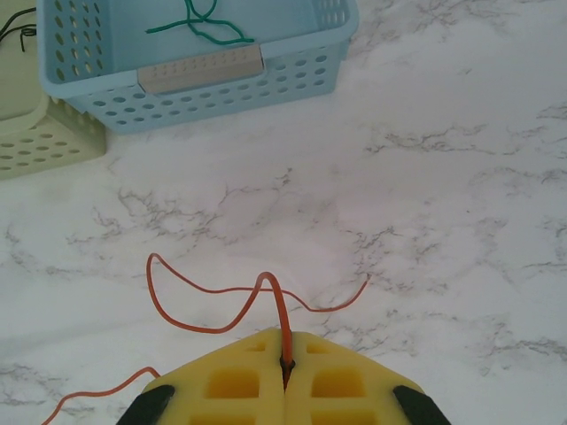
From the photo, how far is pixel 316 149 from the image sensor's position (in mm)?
288

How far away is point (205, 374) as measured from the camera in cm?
6.9

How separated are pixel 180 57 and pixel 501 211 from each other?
0.981ft

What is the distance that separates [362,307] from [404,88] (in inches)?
7.24

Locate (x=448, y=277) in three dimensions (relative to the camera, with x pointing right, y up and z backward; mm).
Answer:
(121, -46, -256)

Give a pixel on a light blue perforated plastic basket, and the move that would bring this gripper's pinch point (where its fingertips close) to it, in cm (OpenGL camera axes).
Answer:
(293, 67), offset (0.7, 13.9, -15.1)

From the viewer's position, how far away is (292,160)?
287mm

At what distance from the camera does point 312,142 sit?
289 mm

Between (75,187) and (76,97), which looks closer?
(76,97)

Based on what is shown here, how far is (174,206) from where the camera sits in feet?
0.941

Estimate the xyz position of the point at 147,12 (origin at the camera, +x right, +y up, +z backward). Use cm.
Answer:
(-12.9, 19.2, -32.9)

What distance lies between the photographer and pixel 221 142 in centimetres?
29.6

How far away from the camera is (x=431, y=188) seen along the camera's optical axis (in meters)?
0.272

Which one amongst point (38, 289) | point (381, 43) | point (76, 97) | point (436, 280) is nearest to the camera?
point (76, 97)

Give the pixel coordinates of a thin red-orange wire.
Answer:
[166,316]

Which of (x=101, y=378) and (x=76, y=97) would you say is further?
(x=101, y=378)

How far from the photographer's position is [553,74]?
28.5cm

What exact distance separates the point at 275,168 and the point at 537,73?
231 mm

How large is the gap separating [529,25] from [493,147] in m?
0.120
